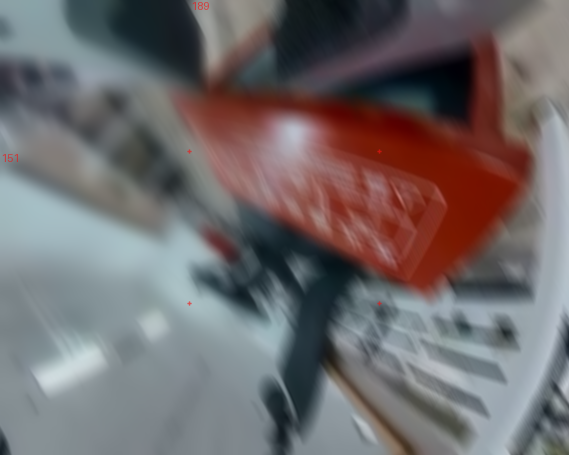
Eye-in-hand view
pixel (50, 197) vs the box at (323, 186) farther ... Pixel (50, 197).
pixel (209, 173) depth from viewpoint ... 2.52 m.
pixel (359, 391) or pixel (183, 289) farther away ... Pixel (183, 289).
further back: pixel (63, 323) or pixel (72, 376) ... Pixel (63, 323).
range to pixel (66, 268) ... 2.61 m.
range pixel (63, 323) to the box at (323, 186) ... 3.56 m.
